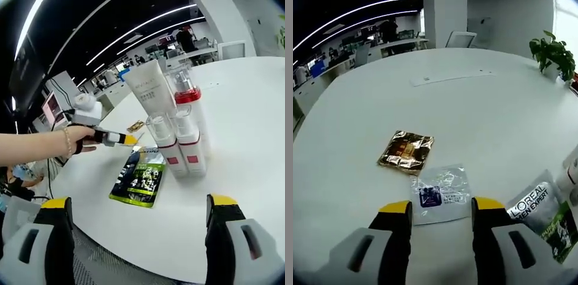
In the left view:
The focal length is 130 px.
Quick one: depth of the spot at pixel x=112, y=152 (cm)?
41.0
Which one's nearer, the spot at pixel x=98, y=213 or the spot at pixel x=186, y=215?
spot at pixel x=186, y=215
How far would I have to move to get from the spot at pixel x=121, y=207 to the spot at pixel x=72, y=92 in a straight line (cm)?
452.5
Is the spot at pixel x=104, y=181 more distant from the camera than 80 cm? True or false?
false
Does the spot at pixel x=128, y=239 lie beyond 40 cm of the camera? True or false?
false
